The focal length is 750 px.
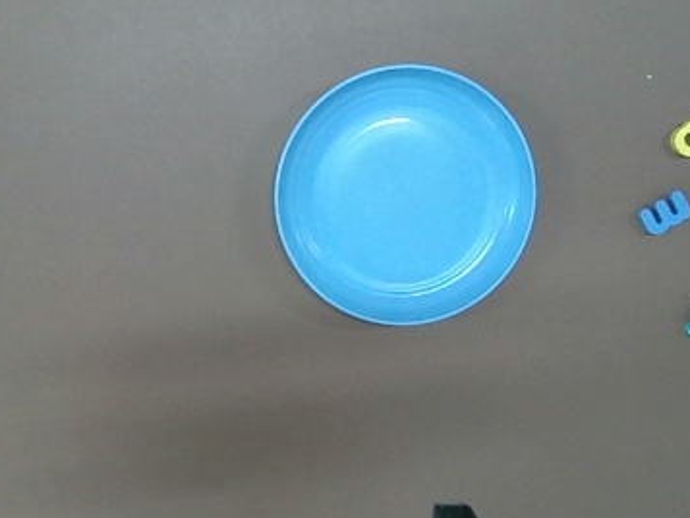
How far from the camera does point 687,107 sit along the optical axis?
0.61 metres

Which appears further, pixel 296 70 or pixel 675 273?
pixel 675 273

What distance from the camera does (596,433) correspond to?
25.23 inches

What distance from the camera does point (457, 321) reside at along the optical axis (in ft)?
2.02

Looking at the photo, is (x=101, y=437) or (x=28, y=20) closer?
(x=28, y=20)

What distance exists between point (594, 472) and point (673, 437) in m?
0.07

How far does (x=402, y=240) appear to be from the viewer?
594mm

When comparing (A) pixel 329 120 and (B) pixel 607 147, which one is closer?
(A) pixel 329 120

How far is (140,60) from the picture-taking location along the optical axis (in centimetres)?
56.1

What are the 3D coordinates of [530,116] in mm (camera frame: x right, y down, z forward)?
(142, -111, 596)

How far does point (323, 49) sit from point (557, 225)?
0.23 m

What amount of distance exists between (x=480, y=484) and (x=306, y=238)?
9.95 inches

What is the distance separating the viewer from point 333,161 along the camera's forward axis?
0.58m

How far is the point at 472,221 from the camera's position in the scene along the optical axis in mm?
595

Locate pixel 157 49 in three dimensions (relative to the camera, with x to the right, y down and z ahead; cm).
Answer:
(-14.4, -16.2, 56.1)

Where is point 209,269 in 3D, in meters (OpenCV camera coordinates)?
(-0.108, 0.008, 0.591)

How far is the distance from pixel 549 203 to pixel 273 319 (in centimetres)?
23.7

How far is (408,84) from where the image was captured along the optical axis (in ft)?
1.87

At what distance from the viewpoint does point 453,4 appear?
57.7 centimetres

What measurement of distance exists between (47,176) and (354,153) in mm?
242

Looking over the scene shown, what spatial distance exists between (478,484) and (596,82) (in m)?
0.34
